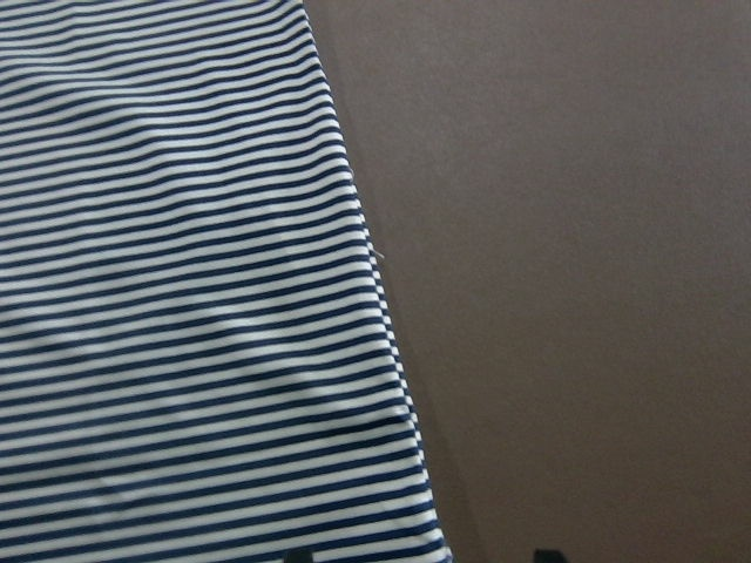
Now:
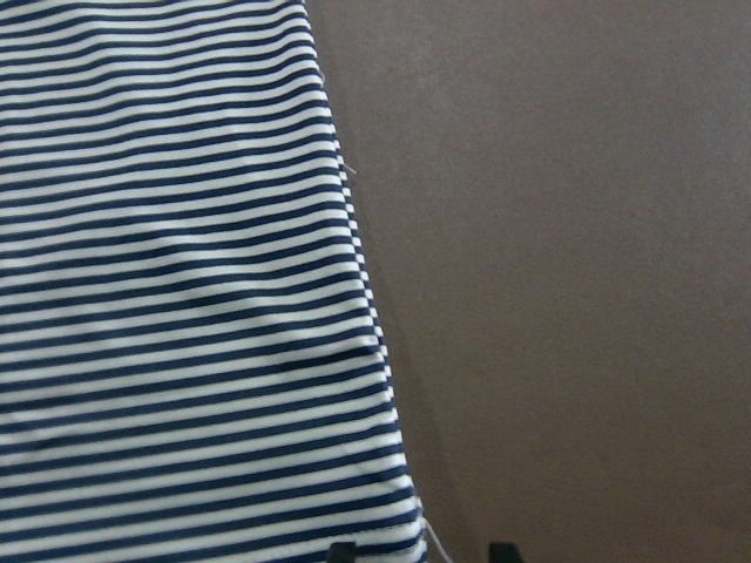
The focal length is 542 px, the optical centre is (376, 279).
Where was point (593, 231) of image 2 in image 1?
[597, 301]
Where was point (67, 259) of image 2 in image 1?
[140, 344]
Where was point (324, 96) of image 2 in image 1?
[353, 190]
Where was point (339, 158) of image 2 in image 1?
[369, 245]
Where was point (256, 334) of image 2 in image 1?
[303, 405]
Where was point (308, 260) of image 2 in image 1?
[345, 339]
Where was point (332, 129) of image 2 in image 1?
[362, 219]
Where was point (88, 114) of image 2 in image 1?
[151, 213]
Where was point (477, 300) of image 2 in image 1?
[494, 368]
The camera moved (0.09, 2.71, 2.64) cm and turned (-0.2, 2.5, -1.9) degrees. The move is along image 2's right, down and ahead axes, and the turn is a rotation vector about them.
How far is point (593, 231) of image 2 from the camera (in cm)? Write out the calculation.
In image 1: (597, 301)
Lens distortion: small
Corrected for the turn = (597, 301) rotated by (0.2, -2.5, 1.9) degrees = (569, 306)
Shift in y = 306 - 231 = 75 px
Pixels from centre = 306 - 279 = 27 px
Depth = (focal length * move down - pixels from centre * move ahead) / shift = (542 * 2.71 - 27 * 2.64) / 75 = (1468.82 - 71.28) / 75 = 1397.54 / 75 = 18.6 cm
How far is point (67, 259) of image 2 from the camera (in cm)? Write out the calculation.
In image 1: (140, 344)
Lens distortion: small
Corrected for the turn = (140, 344) rotated by (0.2, -2.5, 1.9) degrees = (109, 335)
Shift in y = 335 - 259 = 76 px
Pixels from centre = 335 - 279 = 56 px
Depth = (focal length * move down - pixels from centre * move ahead) / shift = (542 * 2.71 - 56 * 2.64) / 76 = (1468.82 - 147.84) / 76 = 1320.98 / 76 = 17.4 cm
